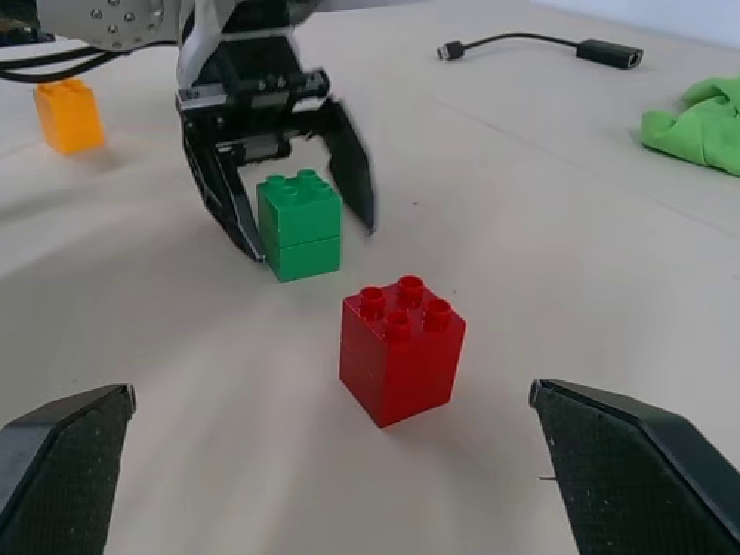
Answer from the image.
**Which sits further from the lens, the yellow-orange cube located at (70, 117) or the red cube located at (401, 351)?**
yellow-orange cube

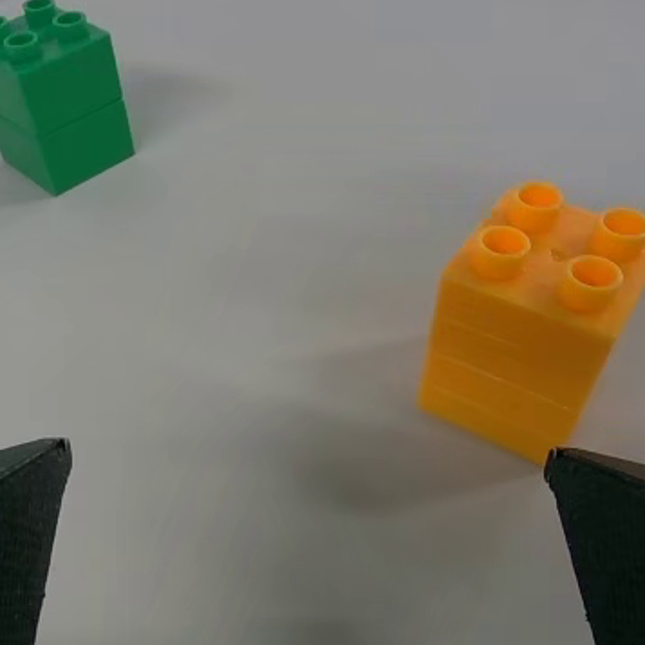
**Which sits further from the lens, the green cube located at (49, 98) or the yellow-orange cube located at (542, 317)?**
green cube

